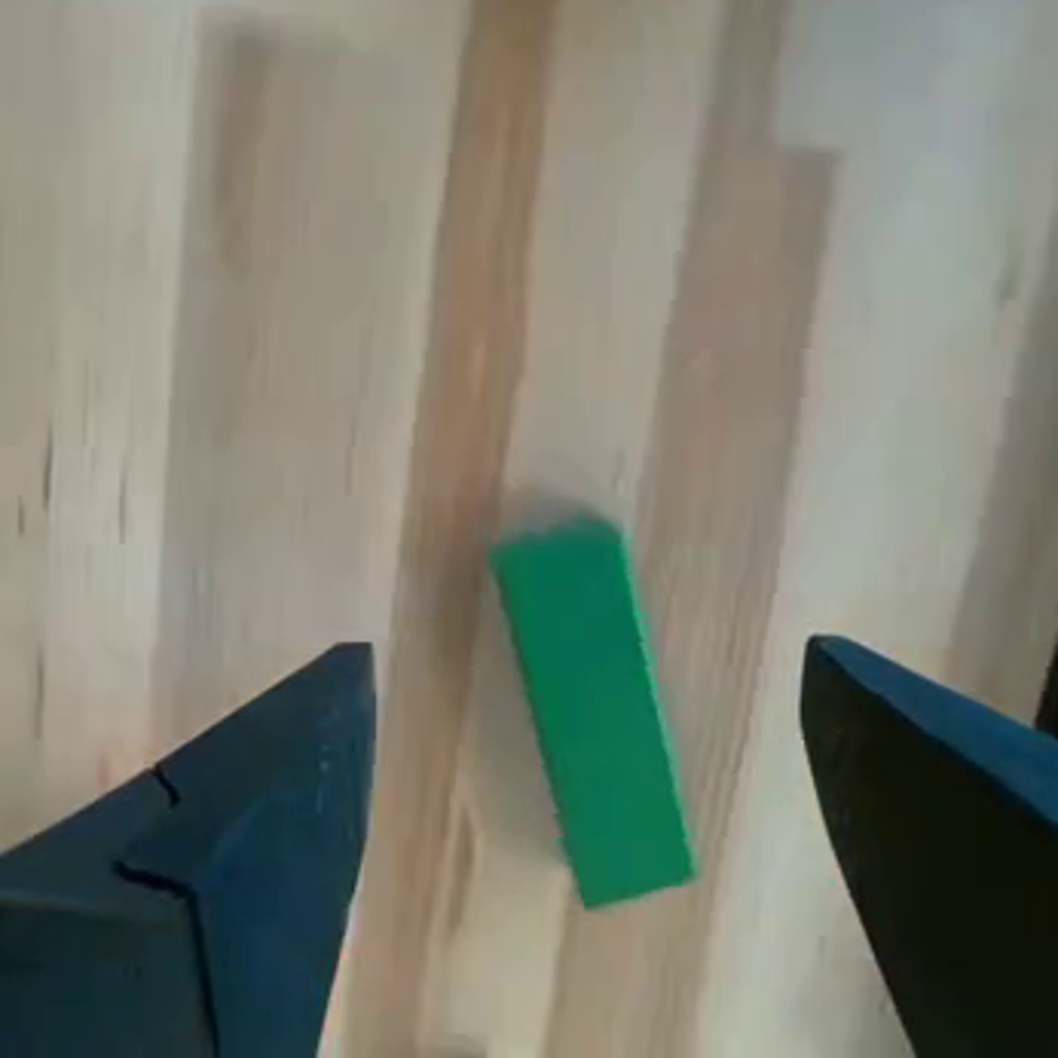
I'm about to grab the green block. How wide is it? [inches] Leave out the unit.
0.9
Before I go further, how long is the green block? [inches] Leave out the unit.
3.0
